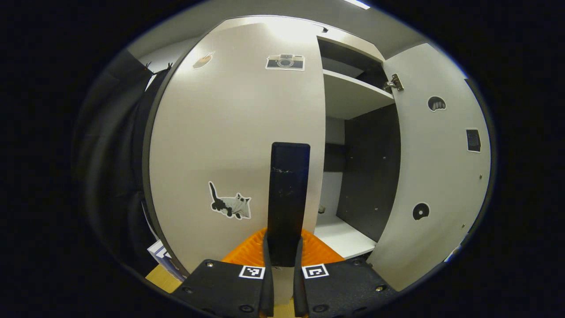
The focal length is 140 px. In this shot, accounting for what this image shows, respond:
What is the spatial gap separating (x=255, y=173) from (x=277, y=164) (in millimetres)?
54

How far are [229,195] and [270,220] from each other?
0.069 metres

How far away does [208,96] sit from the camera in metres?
0.154

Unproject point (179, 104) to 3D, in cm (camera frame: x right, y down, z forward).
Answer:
(-15.0, -9.3, 15.0)

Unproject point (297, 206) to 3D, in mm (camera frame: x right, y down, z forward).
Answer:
(13, 45, 117)

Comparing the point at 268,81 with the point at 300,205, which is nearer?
the point at 300,205

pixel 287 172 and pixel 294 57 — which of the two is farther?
pixel 294 57

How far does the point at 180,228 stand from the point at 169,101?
0.734 feet

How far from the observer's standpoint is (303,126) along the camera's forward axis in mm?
162

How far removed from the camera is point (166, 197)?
148 mm

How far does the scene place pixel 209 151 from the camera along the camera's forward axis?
0.519ft

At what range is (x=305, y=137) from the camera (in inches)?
6.34

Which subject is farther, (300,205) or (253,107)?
(253,107)

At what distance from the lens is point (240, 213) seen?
162 millimetres

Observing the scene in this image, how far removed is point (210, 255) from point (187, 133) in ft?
0.708

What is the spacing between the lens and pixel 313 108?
16.2cm

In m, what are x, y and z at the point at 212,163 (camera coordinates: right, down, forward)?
(-0.085, 0.003, 0.157)

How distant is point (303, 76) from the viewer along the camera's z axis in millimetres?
164

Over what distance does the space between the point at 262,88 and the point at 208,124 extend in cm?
8.9

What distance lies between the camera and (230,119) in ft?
0.521

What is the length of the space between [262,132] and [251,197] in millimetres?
89
